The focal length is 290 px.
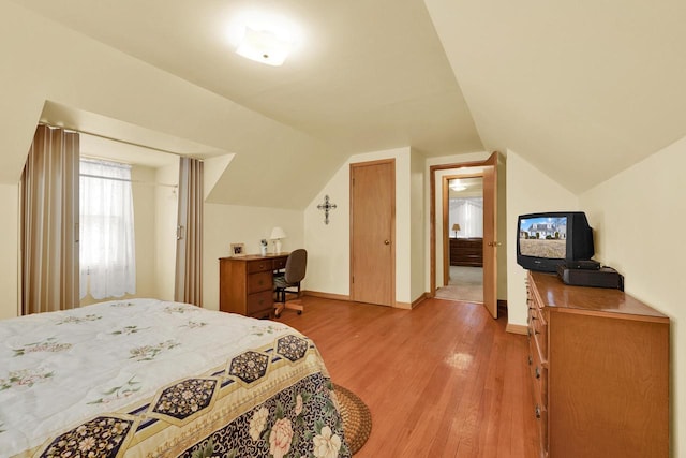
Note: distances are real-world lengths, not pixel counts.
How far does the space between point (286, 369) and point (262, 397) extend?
0.52ft

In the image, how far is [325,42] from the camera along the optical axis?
1.86 metres

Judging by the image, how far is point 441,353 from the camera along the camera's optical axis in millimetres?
2713

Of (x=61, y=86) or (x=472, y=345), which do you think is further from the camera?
(x=472, y=345)

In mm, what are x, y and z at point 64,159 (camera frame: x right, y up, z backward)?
(-2418, 606, -2510)

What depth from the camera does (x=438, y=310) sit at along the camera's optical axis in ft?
13.5

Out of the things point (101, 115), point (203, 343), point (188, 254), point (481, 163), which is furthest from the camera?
point (481, 163)

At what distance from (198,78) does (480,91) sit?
2.13 m

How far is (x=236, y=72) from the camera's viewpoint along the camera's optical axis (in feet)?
7.25

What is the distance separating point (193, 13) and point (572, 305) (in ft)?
7.98

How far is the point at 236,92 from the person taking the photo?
8.40ft

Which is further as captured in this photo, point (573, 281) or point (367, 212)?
point (367, 212)

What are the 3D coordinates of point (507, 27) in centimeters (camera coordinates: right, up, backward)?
(62, 76, -110)

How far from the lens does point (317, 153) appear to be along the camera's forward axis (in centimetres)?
421

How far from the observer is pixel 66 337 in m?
1.30

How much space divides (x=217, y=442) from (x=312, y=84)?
2.42 metres

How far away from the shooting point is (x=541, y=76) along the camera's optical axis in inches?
49.1

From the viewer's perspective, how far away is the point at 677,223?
108cm

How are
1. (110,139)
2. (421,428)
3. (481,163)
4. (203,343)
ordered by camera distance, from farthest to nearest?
(481,163), (110,139), (421,428), (203,343)

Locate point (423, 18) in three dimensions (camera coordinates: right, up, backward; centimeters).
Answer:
(46, 119, -164)

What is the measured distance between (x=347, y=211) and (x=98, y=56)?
11.4 feet

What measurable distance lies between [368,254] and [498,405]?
2855 mm

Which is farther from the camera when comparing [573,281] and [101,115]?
[101,115]
